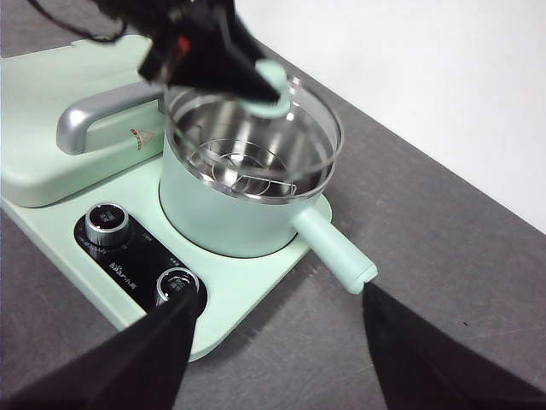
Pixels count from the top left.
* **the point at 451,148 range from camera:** 26.7 in
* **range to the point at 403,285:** 18.8 in
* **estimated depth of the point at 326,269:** 18.0 in
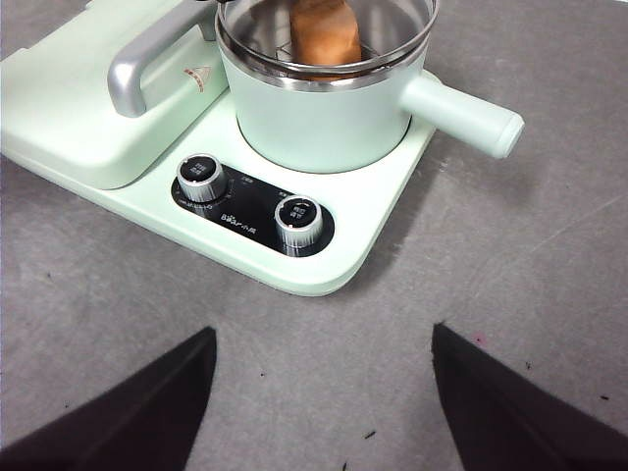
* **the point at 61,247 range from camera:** 15.1 in
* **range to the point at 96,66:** 14.9 in
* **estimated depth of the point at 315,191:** 13.5 in
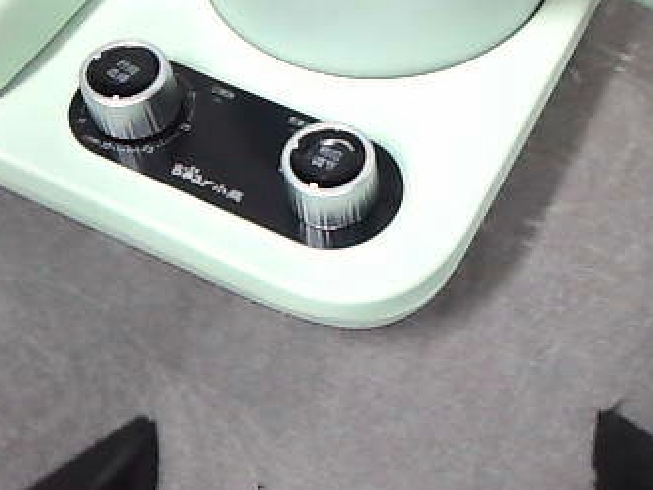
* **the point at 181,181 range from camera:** 12.9 in
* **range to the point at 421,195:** 12.6 in
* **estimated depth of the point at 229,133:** 13.2 in
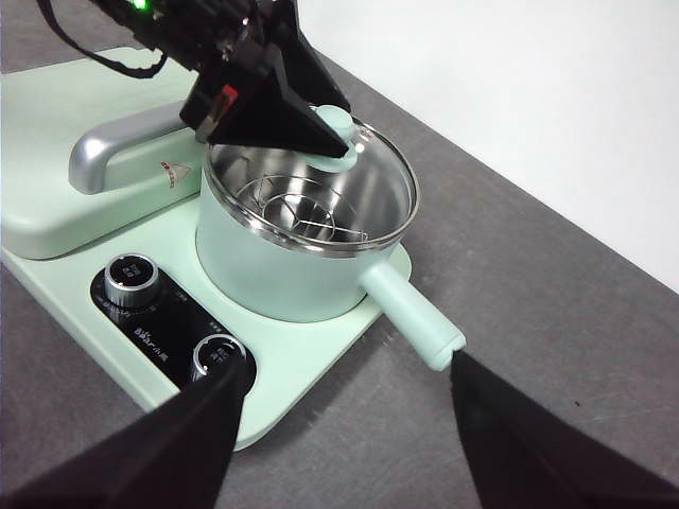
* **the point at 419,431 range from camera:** 15.6 in
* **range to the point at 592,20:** 22.6 in
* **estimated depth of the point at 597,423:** 18.1 in
